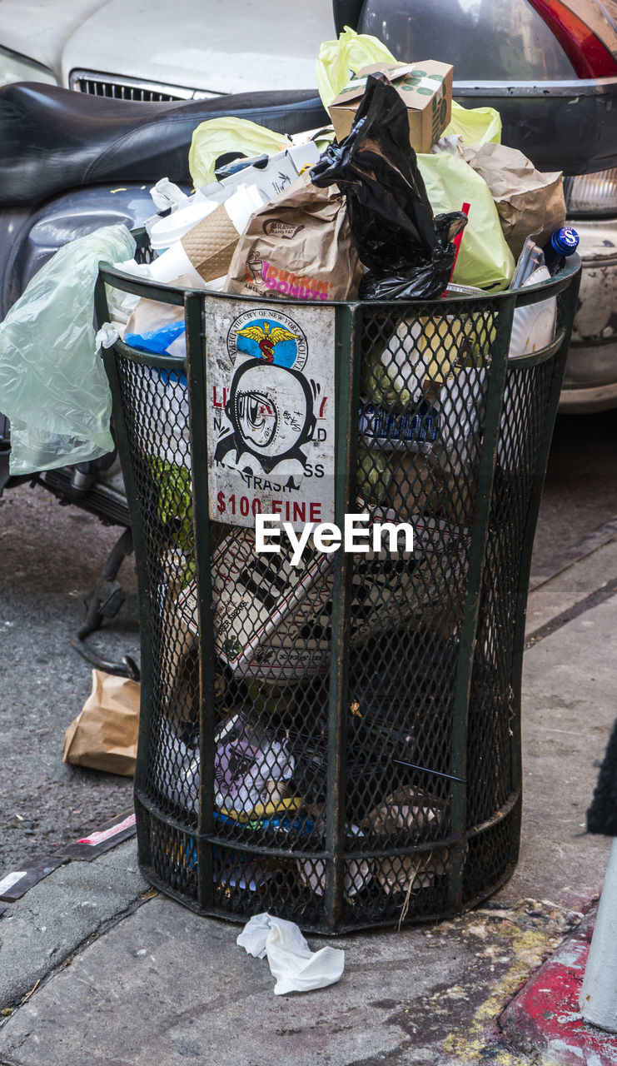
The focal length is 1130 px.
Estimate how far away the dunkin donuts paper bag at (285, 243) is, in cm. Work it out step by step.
Edge pixels: (227, 273), (362, 273)
Real size ≈ 23.4 cm
Apparent size = 362 − 227 = 135 px
Depth = focal length × real size ÷ apparent size = 1130 × 23.4 ÷ 135 = 195.9 cm
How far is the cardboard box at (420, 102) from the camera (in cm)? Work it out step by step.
Edge pixels: (328, 106), (451, 106)
Real size ≈ 24.0 cm
Apparent size = 451 − 328 = 123 px
Depth = focal length × real size ÷ apparent size = 1130 × 24.0 ÷ 123 = 220.5 cm
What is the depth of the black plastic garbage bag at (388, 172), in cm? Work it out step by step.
Edge pixels: (366, 81), (449, 281)
Real size ≈ 36.3 cm
Apparent size = √((449 − 366)² + (281 − 81)²) = 217 px
Depth = focal length × real size ÷ apparent size = 1130 × 36.3 ÷ 217 = 189.0 cm
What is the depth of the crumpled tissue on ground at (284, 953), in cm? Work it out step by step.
Edge pixels: (243, 929), (337, 981)
Real size ≈ 20.0 cm
Apparent size = √((337 − 243)² + (981 − 929)²) = 107 px
Depth = focal length × real size ÷ apparent size = 1130 × 20.0 ÷ 107 = 211.2 cm
